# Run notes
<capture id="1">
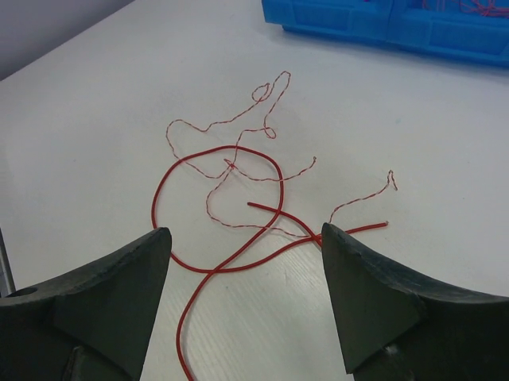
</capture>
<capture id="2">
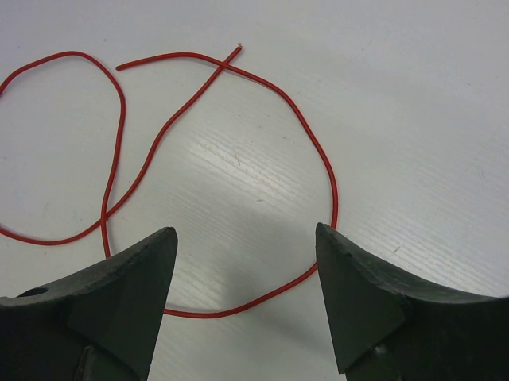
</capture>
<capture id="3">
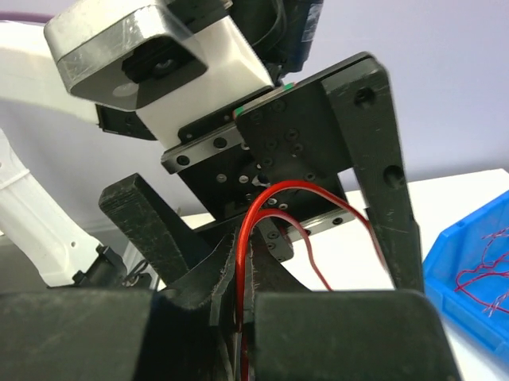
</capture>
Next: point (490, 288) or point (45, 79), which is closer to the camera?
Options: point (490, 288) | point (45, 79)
point (45, 79)
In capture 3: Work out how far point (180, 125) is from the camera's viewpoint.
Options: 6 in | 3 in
6 in
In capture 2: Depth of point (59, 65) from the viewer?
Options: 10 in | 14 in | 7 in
10 in
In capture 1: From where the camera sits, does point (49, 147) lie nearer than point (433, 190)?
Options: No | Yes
No
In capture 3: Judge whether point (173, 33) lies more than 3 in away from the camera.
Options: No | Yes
Yes
